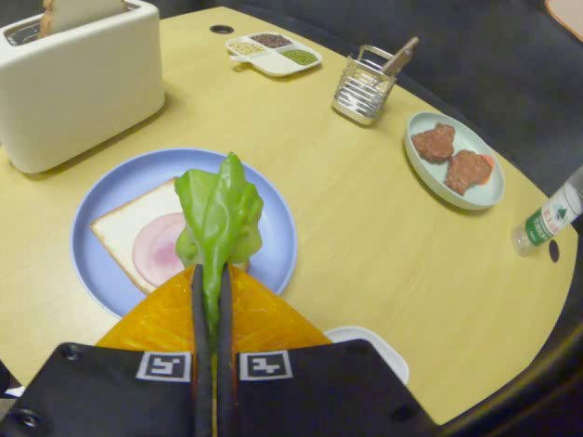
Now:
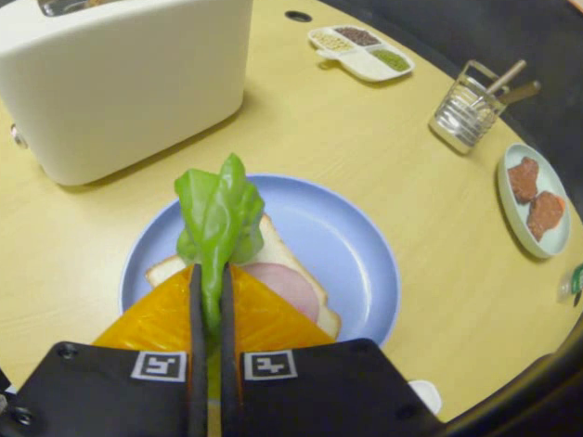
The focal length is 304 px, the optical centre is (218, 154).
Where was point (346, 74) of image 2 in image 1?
[257, 73]
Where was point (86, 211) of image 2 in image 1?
[47, 193]
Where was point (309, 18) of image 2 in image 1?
[231, 29]
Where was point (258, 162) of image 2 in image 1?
[179, 147]
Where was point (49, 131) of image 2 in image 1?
[18, 127]
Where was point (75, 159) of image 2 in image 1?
[37, 151]
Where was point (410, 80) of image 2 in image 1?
[319, 71]
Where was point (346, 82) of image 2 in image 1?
[257, 79]
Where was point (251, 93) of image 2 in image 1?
[172, 95]
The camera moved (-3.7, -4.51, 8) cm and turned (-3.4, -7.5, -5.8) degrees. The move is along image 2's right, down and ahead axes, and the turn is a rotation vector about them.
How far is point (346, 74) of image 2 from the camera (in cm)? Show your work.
In image 1: (257, 73)
Lens distortion: too large to triangulate
Depth ~ 40.8 cm
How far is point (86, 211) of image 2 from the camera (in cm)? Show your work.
In image 1: (47, 193)
Lens distortion: too large to triangulate
Depth ~ 25.6 cm
